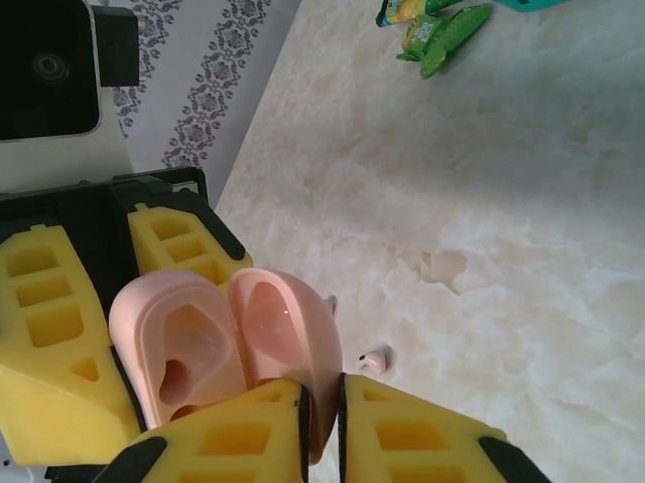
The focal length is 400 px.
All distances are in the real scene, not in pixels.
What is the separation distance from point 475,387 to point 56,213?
217 millimetres

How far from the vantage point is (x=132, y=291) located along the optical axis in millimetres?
79

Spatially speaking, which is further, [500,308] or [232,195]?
[232,195]

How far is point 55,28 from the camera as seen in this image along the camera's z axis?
0.102m

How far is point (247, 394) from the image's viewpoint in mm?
79

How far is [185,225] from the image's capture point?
0.124 meters

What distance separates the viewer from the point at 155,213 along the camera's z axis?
12.4 centimetres

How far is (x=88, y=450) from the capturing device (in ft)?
0.270

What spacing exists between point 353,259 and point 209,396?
270 millimetres

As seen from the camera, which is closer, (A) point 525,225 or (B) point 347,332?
(A) point 525,225

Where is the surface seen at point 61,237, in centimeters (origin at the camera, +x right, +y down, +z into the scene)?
(-7.1, -0.2, 10.7)

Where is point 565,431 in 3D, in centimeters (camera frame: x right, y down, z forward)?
(11.3, 8.6, 18.2)

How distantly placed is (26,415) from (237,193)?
572 mm

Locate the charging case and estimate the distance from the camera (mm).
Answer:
(203,342), 84 mm

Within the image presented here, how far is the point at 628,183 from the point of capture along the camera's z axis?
0.631ft

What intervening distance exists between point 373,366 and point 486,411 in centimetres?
8.3

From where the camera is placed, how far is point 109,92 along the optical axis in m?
0.129

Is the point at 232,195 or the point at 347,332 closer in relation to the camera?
the point at 347,332
